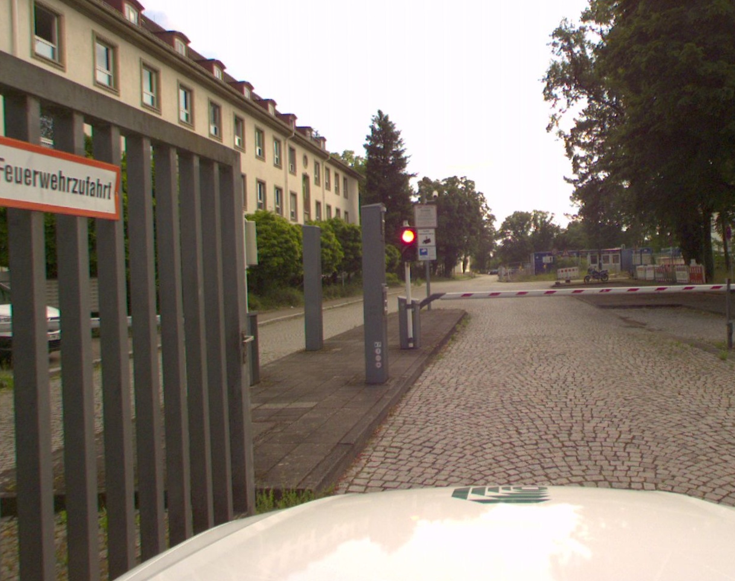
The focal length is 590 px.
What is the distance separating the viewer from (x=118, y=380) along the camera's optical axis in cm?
262

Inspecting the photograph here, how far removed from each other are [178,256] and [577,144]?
4734 centimetres

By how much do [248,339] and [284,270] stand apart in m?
24.9

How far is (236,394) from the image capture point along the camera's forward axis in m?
3.53

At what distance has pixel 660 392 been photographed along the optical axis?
6.22m

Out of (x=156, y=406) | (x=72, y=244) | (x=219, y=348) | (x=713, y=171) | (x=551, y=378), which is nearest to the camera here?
(x=72, y=244)

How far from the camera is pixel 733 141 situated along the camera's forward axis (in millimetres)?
17509

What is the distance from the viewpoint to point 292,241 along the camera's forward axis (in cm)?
2805

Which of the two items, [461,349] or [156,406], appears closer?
[156,406]

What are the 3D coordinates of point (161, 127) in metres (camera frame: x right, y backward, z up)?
(-0.88, -2.85, 0.73)

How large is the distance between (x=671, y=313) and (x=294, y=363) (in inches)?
491

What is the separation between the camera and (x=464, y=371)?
8.41 metres

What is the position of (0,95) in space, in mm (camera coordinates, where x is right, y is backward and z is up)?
(-1090, -2060, 598)

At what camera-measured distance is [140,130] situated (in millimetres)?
2721

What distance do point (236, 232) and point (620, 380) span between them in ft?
18.0

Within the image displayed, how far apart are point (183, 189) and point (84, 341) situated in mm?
920

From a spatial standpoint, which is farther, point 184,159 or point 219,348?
point 219,348

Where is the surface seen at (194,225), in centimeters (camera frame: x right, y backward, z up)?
(-82, -317, 33)

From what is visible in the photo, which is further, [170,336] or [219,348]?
[219,348]

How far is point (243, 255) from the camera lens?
359 centimetres

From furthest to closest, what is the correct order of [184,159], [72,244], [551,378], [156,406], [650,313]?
[650,313] > [551,378] > [184,159] > [156,406] > [72,244]

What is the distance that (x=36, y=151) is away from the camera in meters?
2.17

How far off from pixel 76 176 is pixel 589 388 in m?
5.88
